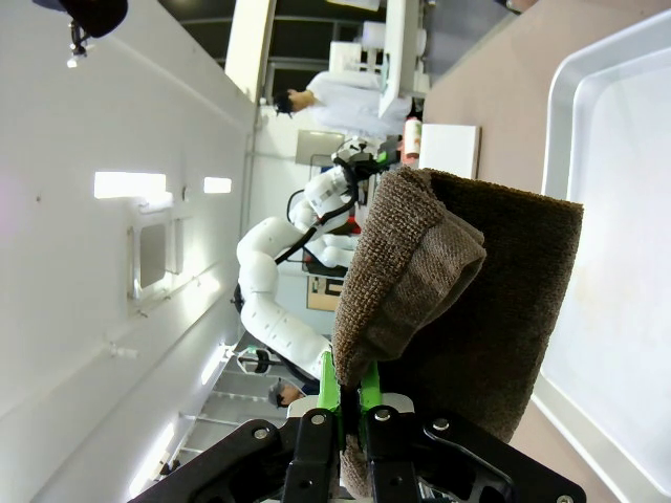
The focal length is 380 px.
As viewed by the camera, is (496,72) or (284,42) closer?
(496,72)

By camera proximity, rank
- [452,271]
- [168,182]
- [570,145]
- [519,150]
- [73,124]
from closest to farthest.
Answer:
[452,271] < [570,145] < [519,150] < [73,124] < [168,182]

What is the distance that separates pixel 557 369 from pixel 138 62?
317.8 centimetres

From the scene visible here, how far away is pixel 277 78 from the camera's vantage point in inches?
231.36

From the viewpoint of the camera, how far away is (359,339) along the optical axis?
11.2cm

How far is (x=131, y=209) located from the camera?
8.779 feet

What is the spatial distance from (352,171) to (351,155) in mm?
57

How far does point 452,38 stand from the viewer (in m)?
3.36

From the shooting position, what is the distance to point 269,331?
1016 mm

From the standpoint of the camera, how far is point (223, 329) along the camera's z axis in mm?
5104

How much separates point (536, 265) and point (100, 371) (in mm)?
2830

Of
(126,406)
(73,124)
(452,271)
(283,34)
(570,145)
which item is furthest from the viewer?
(283,34)

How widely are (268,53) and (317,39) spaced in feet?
2.80

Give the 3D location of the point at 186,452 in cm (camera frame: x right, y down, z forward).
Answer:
(-152.7, 197.4, 337.5)

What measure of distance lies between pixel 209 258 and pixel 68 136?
2.77 meters

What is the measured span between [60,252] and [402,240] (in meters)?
2.40

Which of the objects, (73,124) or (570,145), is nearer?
(570,145)

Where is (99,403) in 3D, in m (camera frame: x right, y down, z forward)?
(-1.640, 1.005, 2.172)

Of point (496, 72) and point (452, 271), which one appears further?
point (496, 72)

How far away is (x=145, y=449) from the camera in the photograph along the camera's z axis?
9.084 feet

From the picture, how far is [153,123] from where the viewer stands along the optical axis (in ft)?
9.36

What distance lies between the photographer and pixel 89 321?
2160 mm

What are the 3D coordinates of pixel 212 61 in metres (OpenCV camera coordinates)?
(-1.432, -2.302, 3.896)
